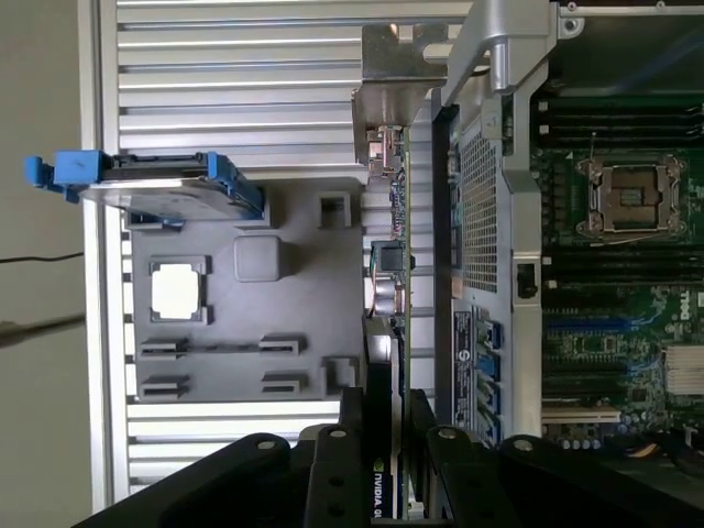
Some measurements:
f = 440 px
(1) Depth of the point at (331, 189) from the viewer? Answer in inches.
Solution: around 16.0 inches
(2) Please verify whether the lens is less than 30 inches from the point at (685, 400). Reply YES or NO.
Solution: YES
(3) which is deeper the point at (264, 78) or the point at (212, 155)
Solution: the point at (264, 78)
